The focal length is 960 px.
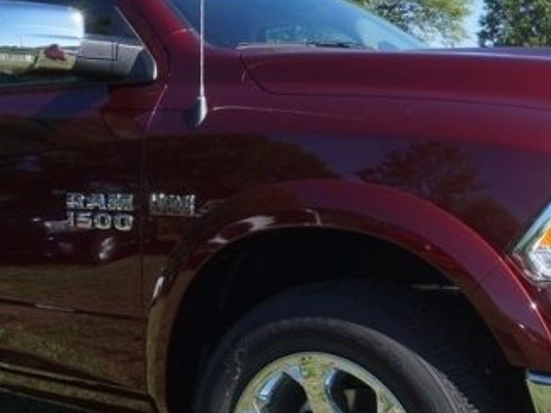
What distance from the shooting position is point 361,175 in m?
2.25

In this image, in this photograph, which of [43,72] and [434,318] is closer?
[434,318]

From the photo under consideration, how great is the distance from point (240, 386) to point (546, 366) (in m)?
0.83

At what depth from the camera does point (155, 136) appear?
2677 millimetres

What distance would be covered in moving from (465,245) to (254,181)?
61cm

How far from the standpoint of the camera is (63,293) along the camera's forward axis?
9.53 ft

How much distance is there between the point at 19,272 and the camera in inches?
119

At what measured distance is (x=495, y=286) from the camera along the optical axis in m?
2.03

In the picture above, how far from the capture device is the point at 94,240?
280cm

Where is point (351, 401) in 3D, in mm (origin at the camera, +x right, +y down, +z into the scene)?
(191, 492, 2368)

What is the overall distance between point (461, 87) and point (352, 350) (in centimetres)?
66

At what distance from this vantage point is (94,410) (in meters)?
2.99

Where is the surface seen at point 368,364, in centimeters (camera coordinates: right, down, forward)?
(22, 37, 222)

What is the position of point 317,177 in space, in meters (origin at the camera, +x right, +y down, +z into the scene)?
(0.10, -0.07, 2.32)

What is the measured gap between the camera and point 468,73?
226cm

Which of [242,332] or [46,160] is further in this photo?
[46,160]

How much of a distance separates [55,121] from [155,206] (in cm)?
51

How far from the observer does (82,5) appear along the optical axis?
10.2 ft

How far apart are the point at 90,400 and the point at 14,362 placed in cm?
36

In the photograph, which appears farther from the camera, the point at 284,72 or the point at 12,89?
the point at 12,89

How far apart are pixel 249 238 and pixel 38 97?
3.22ft
